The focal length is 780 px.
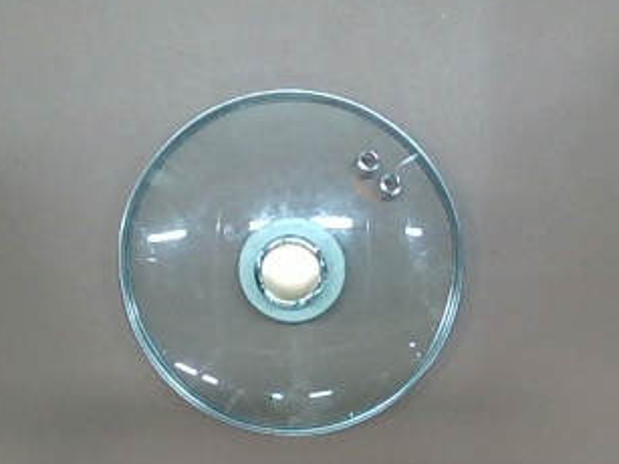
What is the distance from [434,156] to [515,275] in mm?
102

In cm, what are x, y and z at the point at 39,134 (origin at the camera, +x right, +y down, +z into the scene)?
(-18.4, -6.5, 55.1)

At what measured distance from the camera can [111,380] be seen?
55.4 cm

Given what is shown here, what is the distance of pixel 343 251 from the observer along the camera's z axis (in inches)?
21.59

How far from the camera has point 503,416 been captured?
0.553m

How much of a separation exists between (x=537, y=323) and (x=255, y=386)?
207 millimetres

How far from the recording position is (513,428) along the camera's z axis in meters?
0.553

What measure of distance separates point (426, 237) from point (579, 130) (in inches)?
5.10

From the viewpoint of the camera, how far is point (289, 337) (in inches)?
21.73

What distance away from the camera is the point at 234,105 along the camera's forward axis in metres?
0.548

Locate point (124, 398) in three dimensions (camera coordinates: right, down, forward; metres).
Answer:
(-0.133, 0.119, 0.554)

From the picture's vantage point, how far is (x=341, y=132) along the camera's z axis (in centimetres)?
54.9

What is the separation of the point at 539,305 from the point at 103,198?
1.034 ft

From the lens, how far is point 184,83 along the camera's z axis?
0.550 meters

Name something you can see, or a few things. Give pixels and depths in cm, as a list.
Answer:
- lid [291,172]: 55.0 cm
